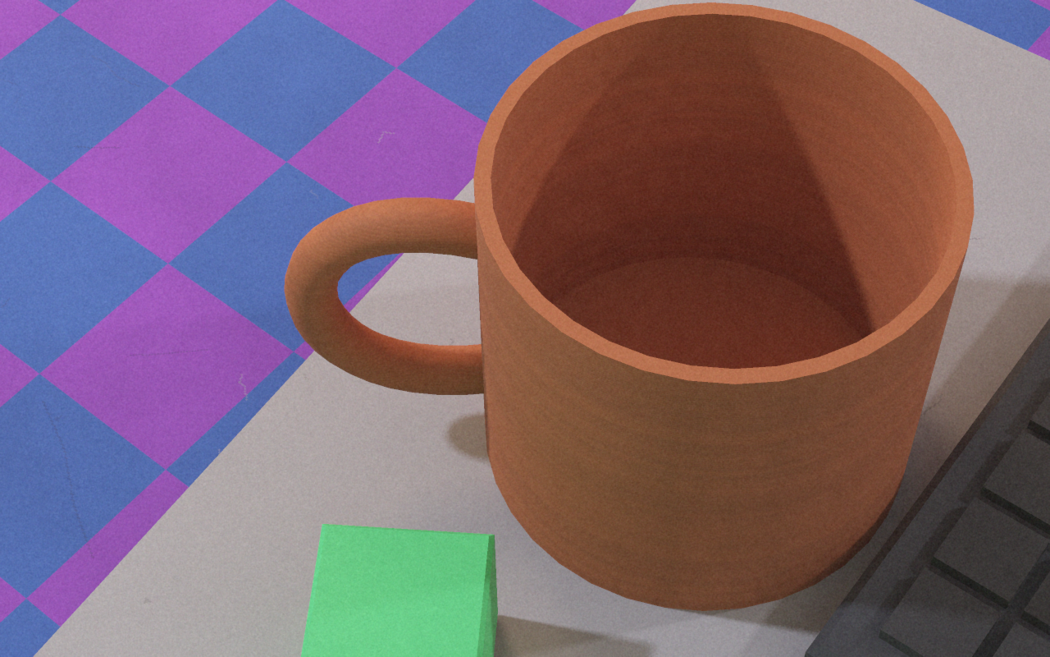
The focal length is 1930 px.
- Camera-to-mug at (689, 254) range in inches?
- It's roughly 16.5 inches from the lens.
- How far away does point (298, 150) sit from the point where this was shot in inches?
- That's 17.5 inches.
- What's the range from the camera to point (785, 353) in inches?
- The depth is 15.9 inches.
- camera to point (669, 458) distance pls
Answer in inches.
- About 13.0 inches.
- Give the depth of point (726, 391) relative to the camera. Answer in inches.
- Estimated at 12.3 inches.
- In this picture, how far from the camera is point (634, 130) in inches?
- It's roughly 15.1 inches from the lens.
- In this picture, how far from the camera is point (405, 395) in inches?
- The depth is 15.9 inches.
